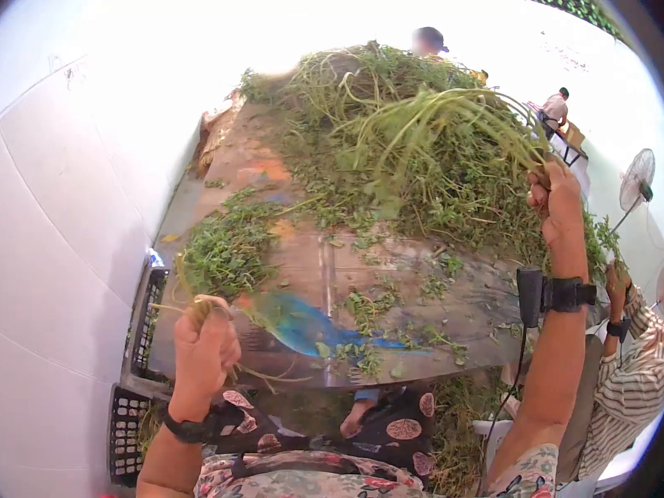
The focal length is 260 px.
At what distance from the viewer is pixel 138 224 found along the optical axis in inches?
39.69

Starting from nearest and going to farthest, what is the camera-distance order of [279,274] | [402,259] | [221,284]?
[221,284] < [279,274] < [402,259]

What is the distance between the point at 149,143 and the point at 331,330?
4.872 feet

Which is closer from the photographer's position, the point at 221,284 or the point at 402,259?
the point at 221,284

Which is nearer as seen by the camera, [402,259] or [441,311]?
[441,311]

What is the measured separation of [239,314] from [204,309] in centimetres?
9.0

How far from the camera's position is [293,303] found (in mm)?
324

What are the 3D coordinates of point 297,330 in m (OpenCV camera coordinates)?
(-0.042, 0.101, 0.303)

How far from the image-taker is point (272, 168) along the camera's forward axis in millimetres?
485

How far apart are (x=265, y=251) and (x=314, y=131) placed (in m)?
0.342

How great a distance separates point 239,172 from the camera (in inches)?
18.54

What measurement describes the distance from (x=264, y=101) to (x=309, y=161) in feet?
1.132

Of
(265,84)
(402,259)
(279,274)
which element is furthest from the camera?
(265,84)

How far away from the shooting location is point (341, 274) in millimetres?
364

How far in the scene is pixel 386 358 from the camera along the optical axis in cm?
29.6

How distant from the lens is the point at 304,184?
461 mm

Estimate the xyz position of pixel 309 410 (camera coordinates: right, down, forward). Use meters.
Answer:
(-0.072, 0.622, 0.836)

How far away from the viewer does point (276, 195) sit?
0.439 meters

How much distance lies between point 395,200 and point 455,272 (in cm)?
16.7

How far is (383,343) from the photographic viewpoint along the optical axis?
30.9cm

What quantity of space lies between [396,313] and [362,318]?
0.166 ft

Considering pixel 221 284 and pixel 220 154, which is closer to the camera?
pixel 221 284

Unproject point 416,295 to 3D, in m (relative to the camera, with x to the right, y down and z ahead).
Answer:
(0.127, 0.067, 0.360)
